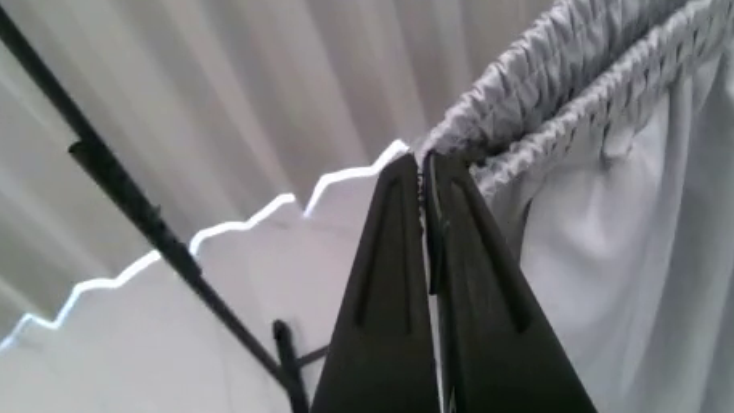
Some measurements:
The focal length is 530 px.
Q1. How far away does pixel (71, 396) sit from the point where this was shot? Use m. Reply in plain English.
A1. About 1.34 metres from the camera.

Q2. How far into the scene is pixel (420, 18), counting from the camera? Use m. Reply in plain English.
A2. About 1.36 metres.

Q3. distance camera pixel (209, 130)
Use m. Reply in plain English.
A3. Roughly 1.39 metres from the viewpoint.

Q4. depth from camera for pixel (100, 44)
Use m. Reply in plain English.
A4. Looks like 1.18 metres.

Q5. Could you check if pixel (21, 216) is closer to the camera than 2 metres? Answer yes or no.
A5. yes

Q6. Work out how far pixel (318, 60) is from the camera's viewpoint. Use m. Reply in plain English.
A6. Roughly 1.35 metres.

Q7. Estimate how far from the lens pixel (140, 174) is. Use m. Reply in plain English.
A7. Looks like 1.41 metres.

